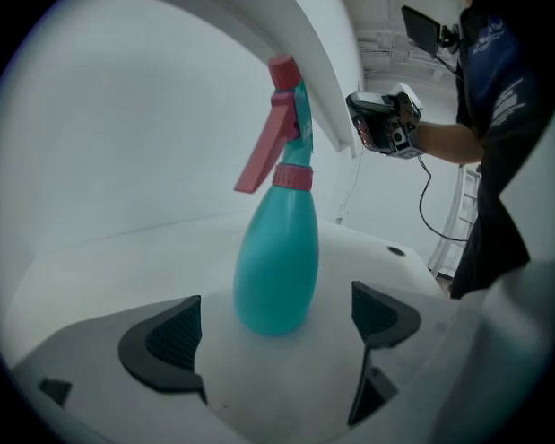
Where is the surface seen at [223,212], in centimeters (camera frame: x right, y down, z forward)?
(-16.8, -3.1, 40.4)

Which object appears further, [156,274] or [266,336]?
[156,274]

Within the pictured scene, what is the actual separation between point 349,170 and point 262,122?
1808 mm

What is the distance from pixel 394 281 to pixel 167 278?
372 millimetres

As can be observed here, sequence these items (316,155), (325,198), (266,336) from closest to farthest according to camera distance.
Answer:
(266,336) → (316,155) → (325,198)

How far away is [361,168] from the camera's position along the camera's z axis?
5.820 ft

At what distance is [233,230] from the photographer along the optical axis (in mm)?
329

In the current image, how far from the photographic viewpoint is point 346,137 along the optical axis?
1182 millimetres

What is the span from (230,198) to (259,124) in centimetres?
27.3

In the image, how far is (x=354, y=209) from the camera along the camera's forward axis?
6.399ft

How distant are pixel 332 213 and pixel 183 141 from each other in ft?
5.75

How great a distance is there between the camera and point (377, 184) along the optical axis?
1.70 m

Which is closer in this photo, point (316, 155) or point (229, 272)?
point (229, 272)

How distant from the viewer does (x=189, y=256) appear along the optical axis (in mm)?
198

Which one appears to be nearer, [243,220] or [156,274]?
[156,274]

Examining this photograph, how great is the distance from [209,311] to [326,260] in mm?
219

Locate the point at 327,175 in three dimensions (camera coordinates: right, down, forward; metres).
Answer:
(0.476, -0.442, 1.195)

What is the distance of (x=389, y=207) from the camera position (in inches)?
65.51

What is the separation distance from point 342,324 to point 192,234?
0.31 metres

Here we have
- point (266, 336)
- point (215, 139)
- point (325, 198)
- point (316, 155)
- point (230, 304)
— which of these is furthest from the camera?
point (325, 198)

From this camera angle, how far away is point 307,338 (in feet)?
0.35

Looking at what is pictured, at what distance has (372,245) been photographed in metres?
0.36

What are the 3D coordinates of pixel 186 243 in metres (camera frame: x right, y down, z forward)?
(-0.175, 0.042, 0.231)
